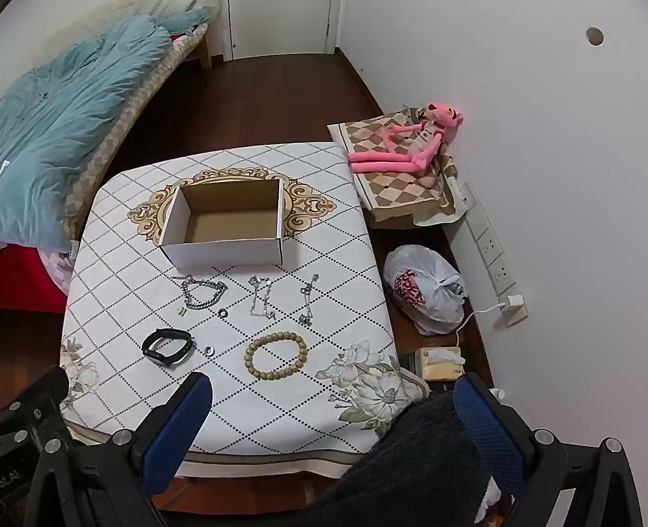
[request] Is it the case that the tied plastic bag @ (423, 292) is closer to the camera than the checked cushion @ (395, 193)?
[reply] Yes
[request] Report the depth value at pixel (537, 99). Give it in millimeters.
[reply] Maybe 441 mm.
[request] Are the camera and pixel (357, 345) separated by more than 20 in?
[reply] No
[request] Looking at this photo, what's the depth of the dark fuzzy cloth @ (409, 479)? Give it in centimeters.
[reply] The camera is 23.2 cm from the dark fuzzy cloth @ (409, 479).
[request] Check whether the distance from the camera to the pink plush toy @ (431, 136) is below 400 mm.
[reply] No
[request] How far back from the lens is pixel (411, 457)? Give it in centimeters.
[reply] Looks like 25.6 cm.
